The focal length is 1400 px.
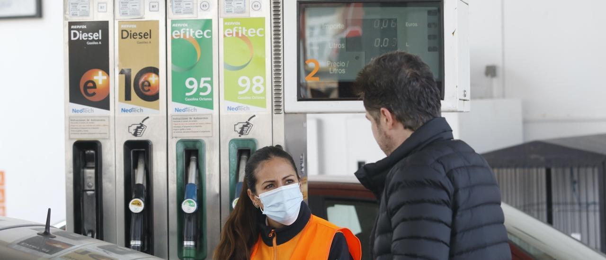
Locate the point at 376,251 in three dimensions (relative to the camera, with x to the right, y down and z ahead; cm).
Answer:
(20, 33, 378)

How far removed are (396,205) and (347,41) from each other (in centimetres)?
228

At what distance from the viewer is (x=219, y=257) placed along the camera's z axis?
5184 mm

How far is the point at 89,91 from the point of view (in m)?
5.82

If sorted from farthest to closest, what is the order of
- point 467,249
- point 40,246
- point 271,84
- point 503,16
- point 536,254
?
point 503,16 > point 536,254 > point 271,84 > point 40,246 > point 467,249

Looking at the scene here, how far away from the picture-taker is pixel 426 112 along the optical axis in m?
3.76

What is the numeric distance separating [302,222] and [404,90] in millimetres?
1440

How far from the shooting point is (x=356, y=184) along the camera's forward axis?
8234 millimetres

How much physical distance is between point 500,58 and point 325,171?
278 cm

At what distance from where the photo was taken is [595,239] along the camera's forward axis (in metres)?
16.3

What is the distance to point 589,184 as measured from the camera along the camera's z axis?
673 inches

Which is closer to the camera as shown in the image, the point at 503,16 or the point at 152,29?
the point at 152,29

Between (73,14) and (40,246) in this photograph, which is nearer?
(40,246)

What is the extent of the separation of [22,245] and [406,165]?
1.65m

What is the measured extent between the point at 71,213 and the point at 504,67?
41.5 ft

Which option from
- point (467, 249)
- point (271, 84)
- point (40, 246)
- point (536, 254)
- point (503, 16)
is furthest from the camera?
point (503, 16)

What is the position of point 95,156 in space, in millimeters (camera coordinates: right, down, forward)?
(-863, 111, 5852)

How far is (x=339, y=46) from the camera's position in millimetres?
5789

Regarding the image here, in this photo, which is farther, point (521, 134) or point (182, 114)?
point (521, 134)

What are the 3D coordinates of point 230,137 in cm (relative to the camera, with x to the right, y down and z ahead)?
(-29, 3, 573)

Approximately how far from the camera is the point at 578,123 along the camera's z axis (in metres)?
17.6

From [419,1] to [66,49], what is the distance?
1.48m

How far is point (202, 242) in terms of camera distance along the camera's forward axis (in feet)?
19.1
